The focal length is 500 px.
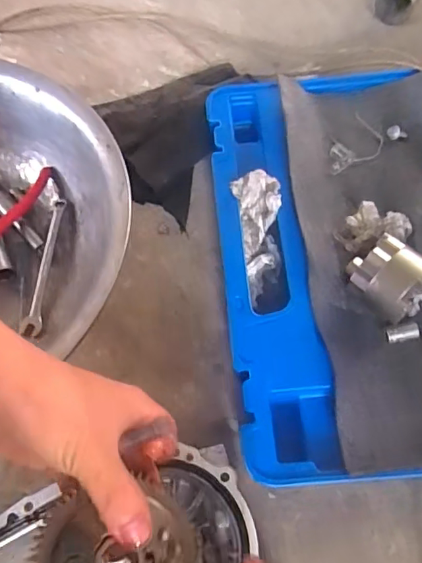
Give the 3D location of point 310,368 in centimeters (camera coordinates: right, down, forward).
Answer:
(7.9, 7.0, 39.7)

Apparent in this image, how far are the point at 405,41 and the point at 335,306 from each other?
40.6 cm

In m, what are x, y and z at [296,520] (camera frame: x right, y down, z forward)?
(0.067, 0.189, 0.388)

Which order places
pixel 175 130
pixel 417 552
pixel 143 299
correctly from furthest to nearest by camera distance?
pixel 175 130 → pixel 143 299 → pixel 417 552

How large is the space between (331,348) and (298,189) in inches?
5.78

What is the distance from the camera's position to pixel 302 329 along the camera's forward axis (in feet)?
1.348

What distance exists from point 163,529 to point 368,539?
0.602ft

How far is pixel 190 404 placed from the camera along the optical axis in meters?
0.426

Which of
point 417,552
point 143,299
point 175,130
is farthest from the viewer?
point 175,130

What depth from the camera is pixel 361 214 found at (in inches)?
18.09

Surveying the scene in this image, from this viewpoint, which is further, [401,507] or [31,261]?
[31,261]

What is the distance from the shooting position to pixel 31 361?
25.9 cm

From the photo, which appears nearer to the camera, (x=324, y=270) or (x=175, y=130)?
(x=324, y=270)

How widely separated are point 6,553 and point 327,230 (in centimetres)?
36.1

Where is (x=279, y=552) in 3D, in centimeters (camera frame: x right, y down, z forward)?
(5.2, 20.8, 37.6)

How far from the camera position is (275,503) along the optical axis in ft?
1.294

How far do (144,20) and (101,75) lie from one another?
11.0 centimetres

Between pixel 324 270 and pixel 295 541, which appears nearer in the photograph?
pixel 295 541

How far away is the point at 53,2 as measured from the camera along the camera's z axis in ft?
2.281

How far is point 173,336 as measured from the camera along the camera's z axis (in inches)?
18.15

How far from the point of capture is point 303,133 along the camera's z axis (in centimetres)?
48.4

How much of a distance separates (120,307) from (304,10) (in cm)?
45.5

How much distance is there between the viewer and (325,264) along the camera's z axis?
1.440 ft
